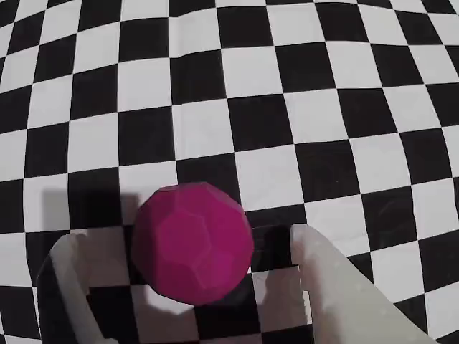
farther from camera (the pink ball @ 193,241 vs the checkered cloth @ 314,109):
the checkered cloth
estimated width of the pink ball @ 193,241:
3.1 centimetres
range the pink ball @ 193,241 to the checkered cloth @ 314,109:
6.9 centimetres
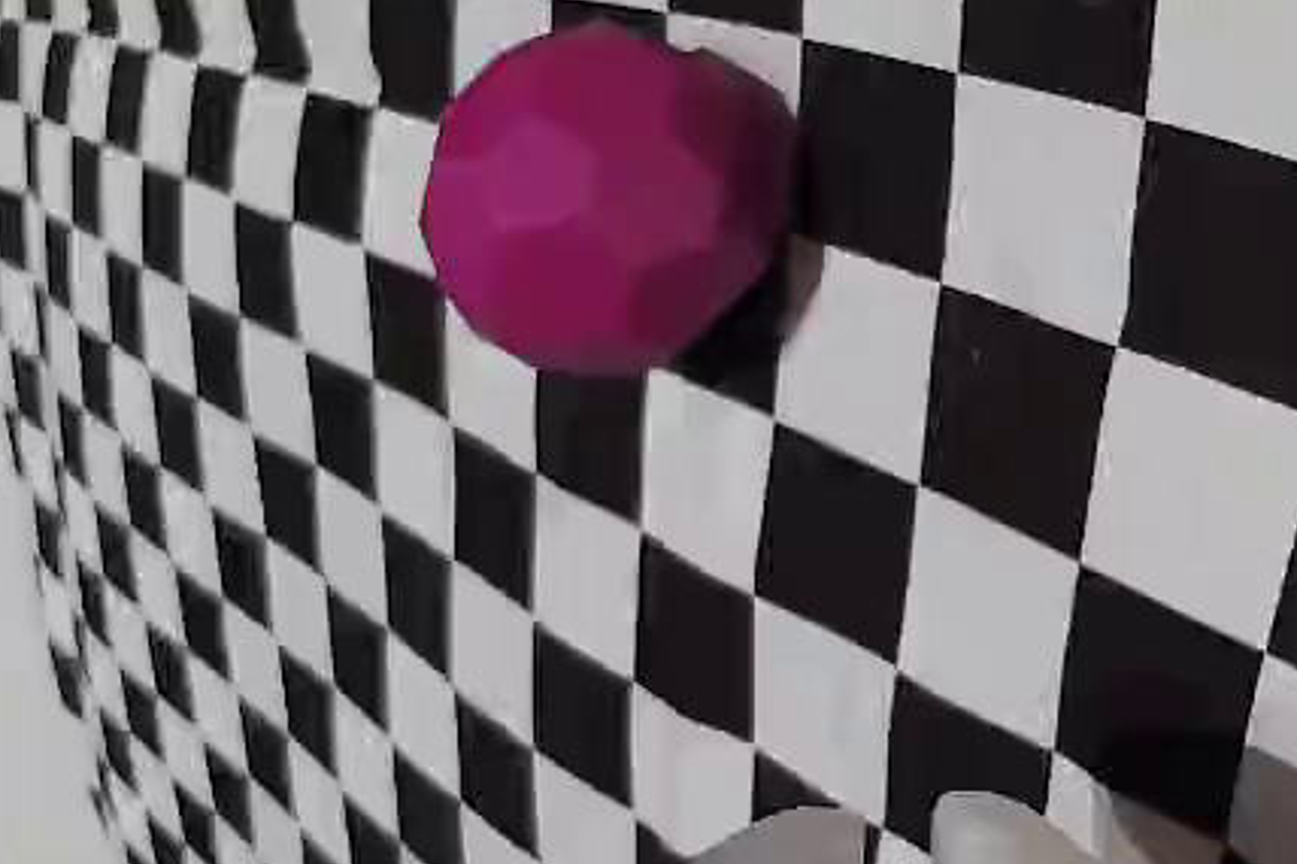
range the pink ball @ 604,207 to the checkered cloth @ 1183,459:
5.3 centimetres
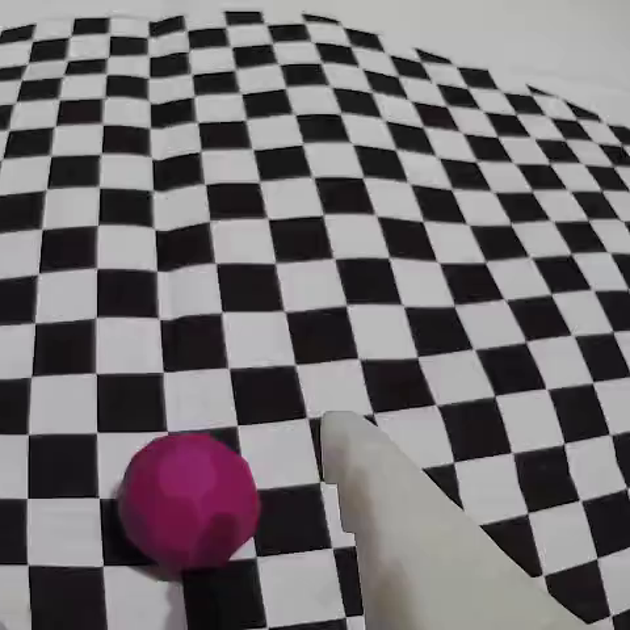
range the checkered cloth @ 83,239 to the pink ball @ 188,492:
11.6 centimetres
